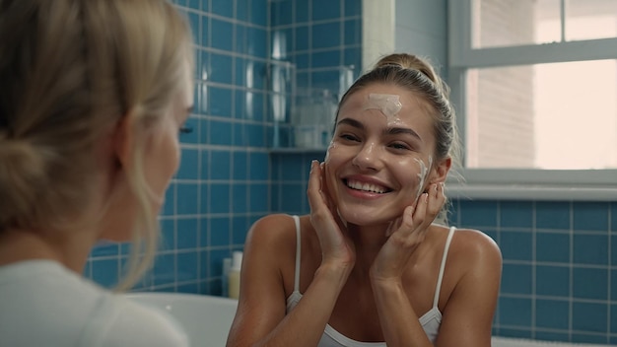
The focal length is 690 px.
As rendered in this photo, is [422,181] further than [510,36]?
No

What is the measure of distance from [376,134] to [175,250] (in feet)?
3.74

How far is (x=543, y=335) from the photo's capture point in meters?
2.18

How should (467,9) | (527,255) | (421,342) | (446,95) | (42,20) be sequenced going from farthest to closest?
1. (467,9)
2. (527,255)
3. (446,95)
4. (421,342)
5. (42,20)

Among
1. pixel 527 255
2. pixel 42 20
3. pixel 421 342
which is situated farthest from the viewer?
pixel 527 255

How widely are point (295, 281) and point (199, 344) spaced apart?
81 centimetres

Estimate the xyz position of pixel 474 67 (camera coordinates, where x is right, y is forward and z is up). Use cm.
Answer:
(62, 258, 40)

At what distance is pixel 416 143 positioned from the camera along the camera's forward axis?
1.42 m

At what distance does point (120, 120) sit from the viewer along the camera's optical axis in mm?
598

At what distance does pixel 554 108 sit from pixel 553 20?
1.03 feet

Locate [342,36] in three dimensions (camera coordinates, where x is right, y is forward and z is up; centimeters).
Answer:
(13, 254, 50)

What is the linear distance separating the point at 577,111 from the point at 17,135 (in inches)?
87.0

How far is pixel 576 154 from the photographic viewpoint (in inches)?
95.1

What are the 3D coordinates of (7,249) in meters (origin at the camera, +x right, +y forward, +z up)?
(-0.26, 0.58, -0.06)

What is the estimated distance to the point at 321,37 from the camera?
102 inches

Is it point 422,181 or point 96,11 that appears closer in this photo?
point 96,11

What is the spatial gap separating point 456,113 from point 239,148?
83cm

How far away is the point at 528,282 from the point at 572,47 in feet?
2.73

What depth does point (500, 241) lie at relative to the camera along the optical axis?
88.0 inches

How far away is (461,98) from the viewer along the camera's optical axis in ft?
8.55

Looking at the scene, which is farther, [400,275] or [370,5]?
[370,5]

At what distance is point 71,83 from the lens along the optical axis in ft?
1.84
